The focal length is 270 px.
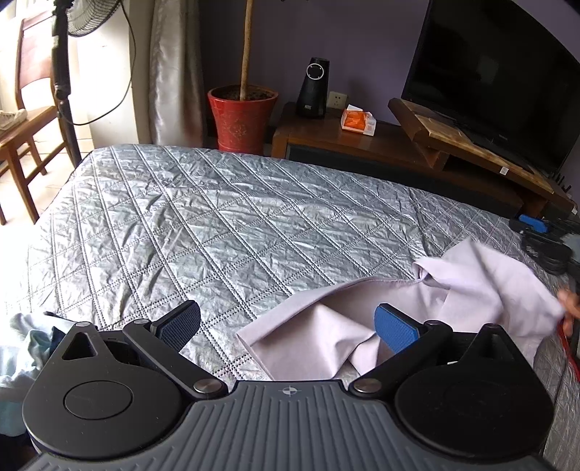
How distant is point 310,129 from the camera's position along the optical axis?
0.940 meters

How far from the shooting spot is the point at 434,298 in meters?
0.309

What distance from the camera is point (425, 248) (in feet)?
1.296

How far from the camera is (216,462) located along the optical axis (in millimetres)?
37

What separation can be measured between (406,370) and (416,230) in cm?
39.7

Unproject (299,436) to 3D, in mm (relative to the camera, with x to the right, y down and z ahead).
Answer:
(2, 39, 45)

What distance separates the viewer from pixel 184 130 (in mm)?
935

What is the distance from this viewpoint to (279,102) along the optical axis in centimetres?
113.7

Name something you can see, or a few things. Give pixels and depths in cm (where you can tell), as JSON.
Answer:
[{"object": "long wooden stand", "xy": [363, 134], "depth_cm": 98.2}, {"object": "dark speaker", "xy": [313, 88], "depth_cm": 93.0}, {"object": "black TV", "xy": [496, 76]}, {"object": "red plant pot", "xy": [241, 119], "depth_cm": 82.9}, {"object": "pale purple cloth", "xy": [453, 286]}, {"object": "big bed", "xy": [202, 232], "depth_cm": 35.6}]

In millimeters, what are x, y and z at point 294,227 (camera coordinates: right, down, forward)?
(7, -26, 385)

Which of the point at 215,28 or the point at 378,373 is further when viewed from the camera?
the point at 215,28

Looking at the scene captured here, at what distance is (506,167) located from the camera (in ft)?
2.707

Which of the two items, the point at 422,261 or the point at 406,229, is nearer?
the point at 422,261

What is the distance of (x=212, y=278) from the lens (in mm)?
311

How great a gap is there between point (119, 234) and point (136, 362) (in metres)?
0.315

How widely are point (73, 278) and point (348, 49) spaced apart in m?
1.289

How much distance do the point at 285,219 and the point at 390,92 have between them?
43.71 inches

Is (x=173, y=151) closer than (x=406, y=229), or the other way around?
(x=406, y=229)
